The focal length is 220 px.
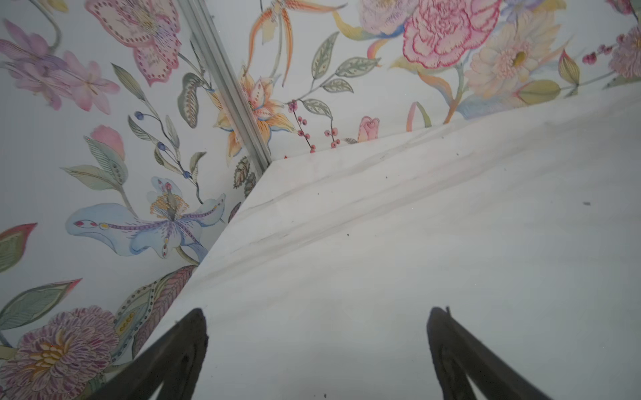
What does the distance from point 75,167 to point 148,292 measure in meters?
0.173

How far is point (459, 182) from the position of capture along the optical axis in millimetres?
295

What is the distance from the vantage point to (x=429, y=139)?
0.410 m

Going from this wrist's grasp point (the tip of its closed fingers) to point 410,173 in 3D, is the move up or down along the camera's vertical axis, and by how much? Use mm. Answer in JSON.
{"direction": "up", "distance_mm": 81}

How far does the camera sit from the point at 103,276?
0.272 metres

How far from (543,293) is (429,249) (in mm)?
84

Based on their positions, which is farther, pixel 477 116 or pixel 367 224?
pixel 477 116

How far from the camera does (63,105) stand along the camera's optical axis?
256 mm

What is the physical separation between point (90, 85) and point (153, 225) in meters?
0.184

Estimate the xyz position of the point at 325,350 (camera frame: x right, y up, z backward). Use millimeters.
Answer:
(6, -121, -185)

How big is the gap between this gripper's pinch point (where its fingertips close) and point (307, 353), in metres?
0.119

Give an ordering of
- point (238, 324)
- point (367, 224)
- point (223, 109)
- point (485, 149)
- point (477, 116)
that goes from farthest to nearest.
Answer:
point (223, 109), point (477, 116), point (485, 149), point (367, 224), point (238, 324)

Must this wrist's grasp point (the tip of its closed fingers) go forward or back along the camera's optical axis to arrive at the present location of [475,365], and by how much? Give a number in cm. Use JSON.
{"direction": "back", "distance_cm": 2.6}

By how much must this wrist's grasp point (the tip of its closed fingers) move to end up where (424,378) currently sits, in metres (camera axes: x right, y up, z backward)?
(0.073, -0.066, -0.058)

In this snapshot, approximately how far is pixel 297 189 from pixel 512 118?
38.7 centimetres

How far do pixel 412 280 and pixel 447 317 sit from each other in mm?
136

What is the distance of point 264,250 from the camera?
307 millimetres

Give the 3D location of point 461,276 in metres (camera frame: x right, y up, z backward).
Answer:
(0.127, -0.068, -0.198)

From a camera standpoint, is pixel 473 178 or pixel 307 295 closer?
pixel 307 295

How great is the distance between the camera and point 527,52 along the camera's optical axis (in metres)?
0.397

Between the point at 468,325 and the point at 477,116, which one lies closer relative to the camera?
the point at 468,325

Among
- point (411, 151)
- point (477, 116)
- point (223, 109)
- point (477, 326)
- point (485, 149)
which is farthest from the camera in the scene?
point (223, 109)

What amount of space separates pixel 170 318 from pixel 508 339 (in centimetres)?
32.5

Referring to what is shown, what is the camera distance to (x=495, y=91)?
434mm

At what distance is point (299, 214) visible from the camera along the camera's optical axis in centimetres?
35.0

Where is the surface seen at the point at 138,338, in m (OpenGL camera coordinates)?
(-0.237, -0.179, -0.296)

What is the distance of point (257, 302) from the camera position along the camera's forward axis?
24.4 cm
